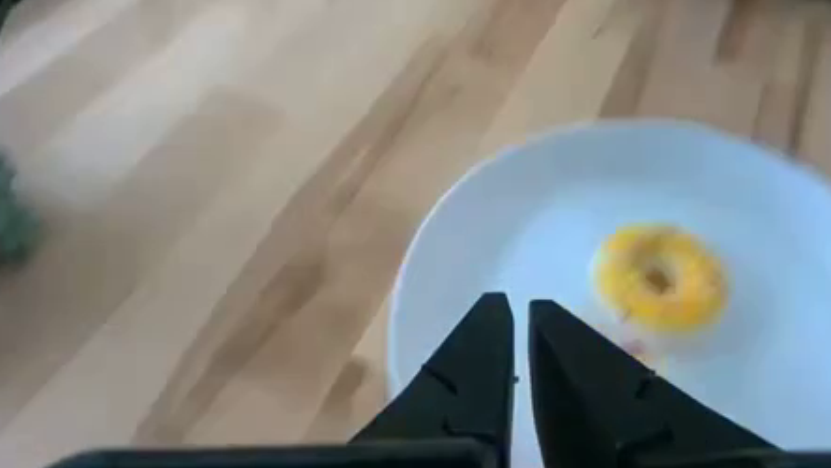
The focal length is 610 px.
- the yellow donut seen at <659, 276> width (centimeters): 5
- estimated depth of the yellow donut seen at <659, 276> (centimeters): 22
